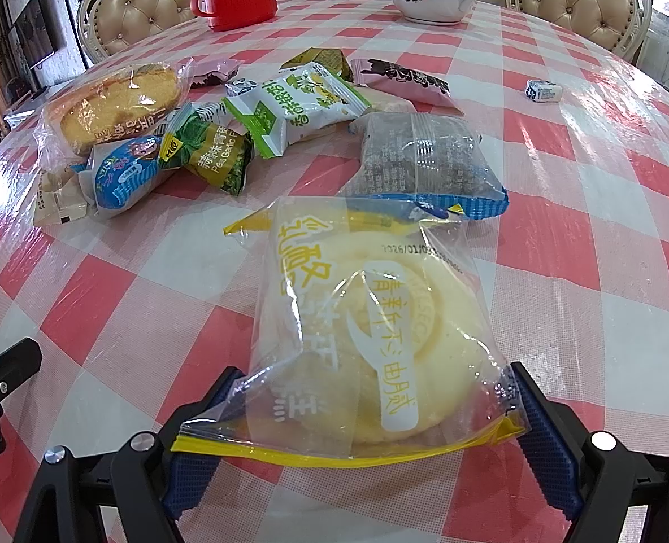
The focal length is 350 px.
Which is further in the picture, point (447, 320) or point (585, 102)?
point (585, 102)

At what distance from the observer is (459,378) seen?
84mm

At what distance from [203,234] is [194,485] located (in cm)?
12.8

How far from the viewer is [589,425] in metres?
0.093

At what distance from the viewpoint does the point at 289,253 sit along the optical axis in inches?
3.93

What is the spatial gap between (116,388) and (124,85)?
197mm

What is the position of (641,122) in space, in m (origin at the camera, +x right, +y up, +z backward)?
(0.310, 0.160, -0.229)

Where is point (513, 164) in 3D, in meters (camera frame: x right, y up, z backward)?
(0.108, 0.067, -0.186)

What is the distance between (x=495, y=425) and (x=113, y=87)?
0.282 meters

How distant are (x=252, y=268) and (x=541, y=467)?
0.445ft

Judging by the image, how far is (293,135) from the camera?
0.179m

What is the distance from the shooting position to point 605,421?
9.2 centimetres

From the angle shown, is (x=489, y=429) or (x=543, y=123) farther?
(x=543, y=123)

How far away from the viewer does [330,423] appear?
76 millimetres

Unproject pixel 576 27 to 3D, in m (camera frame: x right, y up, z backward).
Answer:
(0.748, 0.810, -0.707)

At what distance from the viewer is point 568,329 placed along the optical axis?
0.118 meters

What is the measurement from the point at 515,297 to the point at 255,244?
0.393 ft

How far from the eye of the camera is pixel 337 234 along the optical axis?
4.12 inches

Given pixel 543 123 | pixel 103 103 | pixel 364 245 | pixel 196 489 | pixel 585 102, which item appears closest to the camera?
pixel 196 489

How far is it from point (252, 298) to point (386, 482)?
90mm

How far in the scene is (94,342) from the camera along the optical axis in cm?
13.8

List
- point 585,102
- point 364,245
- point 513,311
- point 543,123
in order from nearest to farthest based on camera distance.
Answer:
point 364,245 < point 513,311 < point 543,123 < point 585,102

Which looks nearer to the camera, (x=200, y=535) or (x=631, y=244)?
(x=200, y=535)
